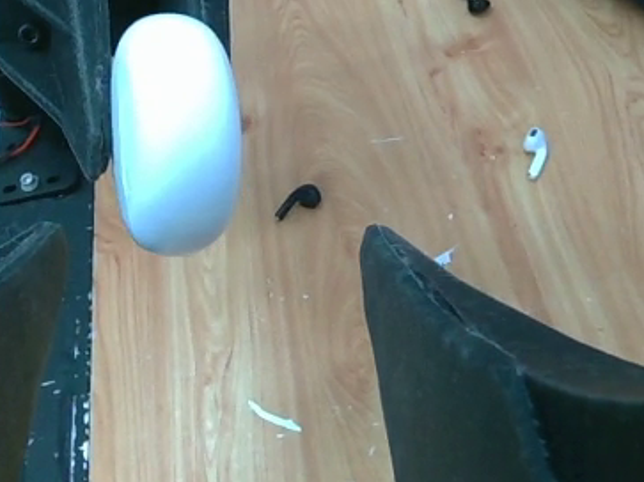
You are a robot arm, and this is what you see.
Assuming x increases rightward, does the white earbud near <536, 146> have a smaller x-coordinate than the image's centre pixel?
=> no
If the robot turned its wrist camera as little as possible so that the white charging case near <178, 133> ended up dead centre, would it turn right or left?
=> left
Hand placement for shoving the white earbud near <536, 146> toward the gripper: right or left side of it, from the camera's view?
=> right
